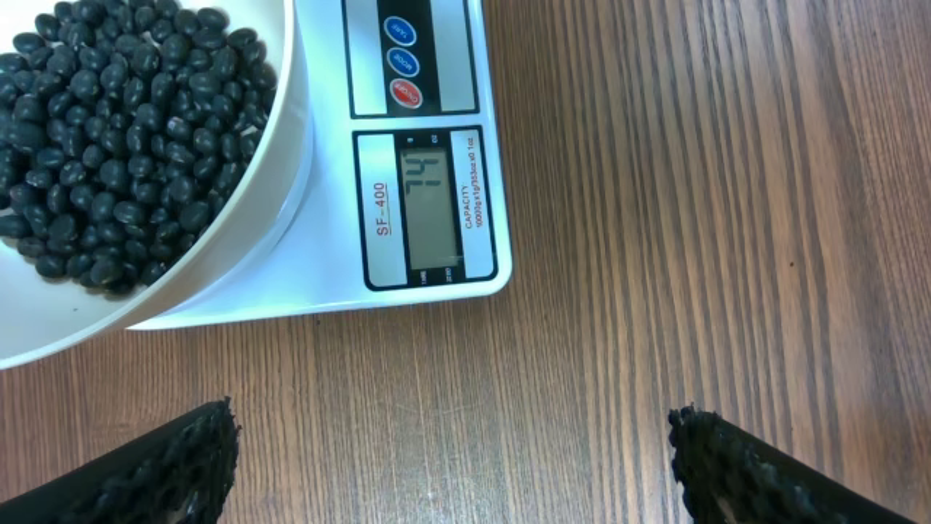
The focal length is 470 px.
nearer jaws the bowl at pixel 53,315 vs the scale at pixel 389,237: the scale
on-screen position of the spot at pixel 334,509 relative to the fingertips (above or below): below
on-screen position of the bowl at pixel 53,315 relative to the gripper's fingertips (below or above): above
